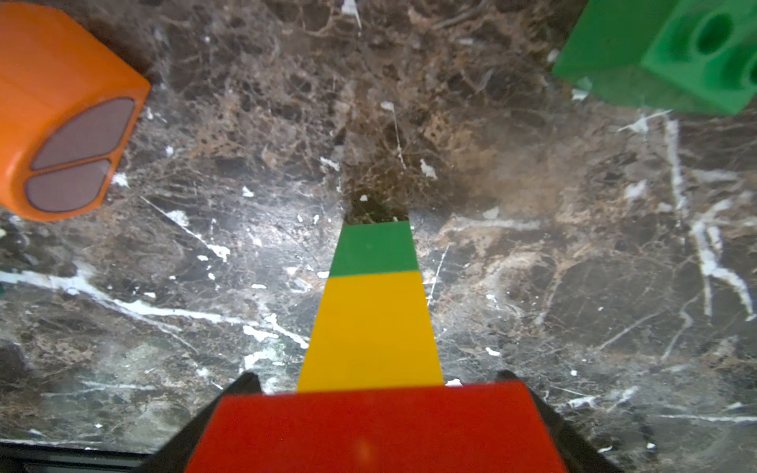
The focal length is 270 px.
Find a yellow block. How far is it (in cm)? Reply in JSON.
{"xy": [379, 329], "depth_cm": 7.4}
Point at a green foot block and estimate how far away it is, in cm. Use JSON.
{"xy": [650, 53], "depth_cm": 6.2}
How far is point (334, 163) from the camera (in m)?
0.112
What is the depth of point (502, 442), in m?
0.048
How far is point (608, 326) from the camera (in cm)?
15.1
